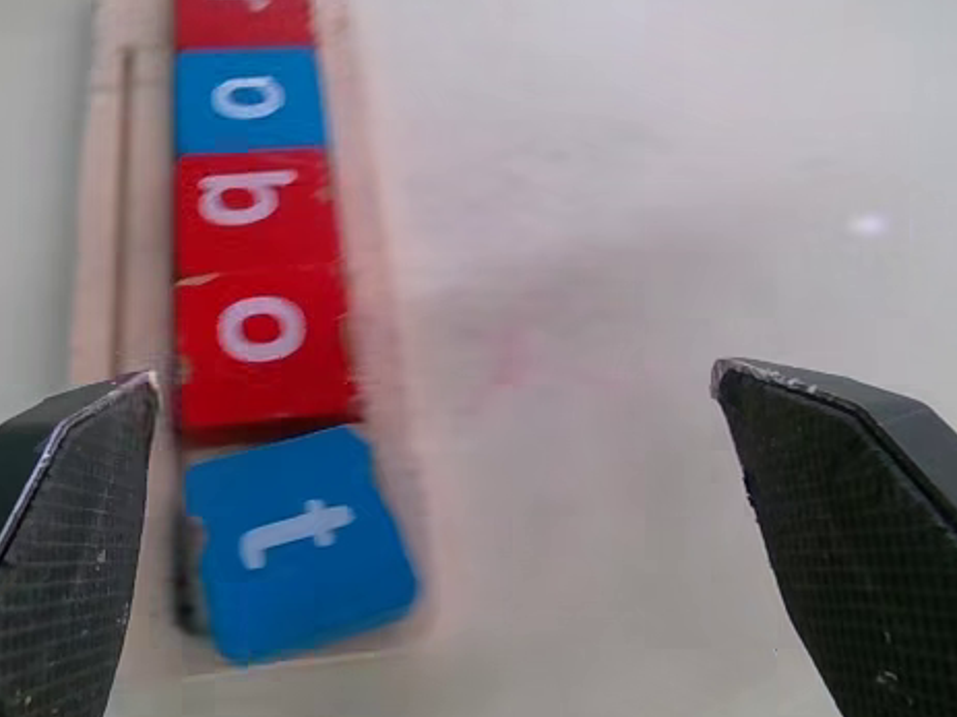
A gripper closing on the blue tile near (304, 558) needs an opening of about 3 cm.
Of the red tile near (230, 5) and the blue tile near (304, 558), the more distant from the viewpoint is the red tile.
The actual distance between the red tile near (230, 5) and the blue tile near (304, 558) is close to 14 cm.
